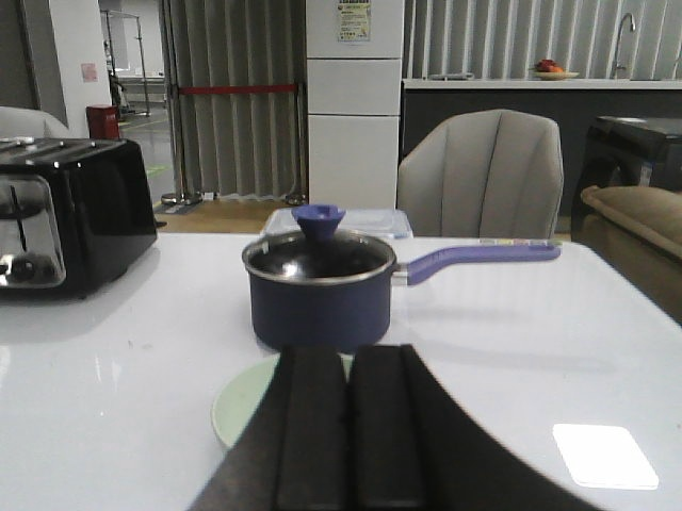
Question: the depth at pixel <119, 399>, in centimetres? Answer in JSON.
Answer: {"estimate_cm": 50.5}

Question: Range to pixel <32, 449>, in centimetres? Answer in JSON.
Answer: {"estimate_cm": 43.7}

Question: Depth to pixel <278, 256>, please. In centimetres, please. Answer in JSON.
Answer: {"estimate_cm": 61.9}

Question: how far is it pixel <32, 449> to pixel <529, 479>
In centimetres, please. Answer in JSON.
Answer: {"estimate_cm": 47.8}

